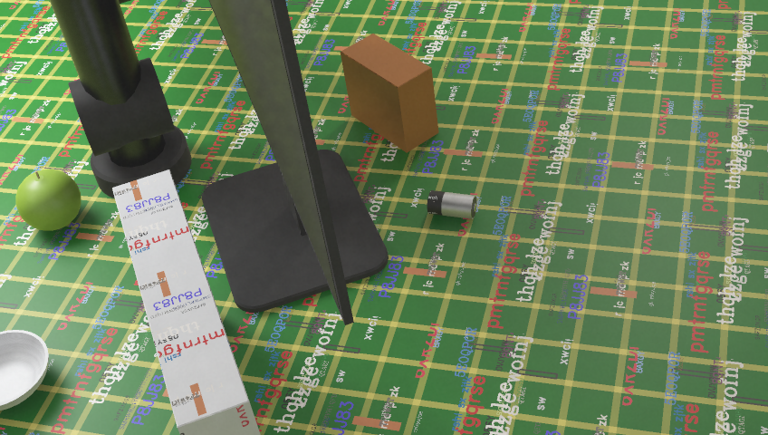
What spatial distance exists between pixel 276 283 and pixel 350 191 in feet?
0.504

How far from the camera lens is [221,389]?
0.803 metres

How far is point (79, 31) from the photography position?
3.762 feet

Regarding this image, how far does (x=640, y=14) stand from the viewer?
143.7 cm

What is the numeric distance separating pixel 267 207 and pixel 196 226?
8.5 cm

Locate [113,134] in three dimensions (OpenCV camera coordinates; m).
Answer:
(-0.304, -0.093, 1.225)

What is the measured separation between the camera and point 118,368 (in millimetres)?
1098

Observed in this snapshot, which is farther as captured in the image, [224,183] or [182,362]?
[224,183]

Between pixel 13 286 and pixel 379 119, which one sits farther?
pixel 379 119

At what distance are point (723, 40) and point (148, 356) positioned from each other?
2.646ft

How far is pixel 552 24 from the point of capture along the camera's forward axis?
1447 millimetres

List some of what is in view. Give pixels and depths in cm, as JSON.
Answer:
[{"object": "battery", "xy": [452, 204], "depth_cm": 118.1}]

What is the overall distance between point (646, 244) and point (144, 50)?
0.767 meters

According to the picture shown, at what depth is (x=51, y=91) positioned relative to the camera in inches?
58.07

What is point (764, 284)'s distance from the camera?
1.075 metres

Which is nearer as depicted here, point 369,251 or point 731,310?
point 731,310

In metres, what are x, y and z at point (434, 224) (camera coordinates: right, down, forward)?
(0.055, 0.007, 1.195)

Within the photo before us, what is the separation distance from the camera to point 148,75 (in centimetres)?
122.7
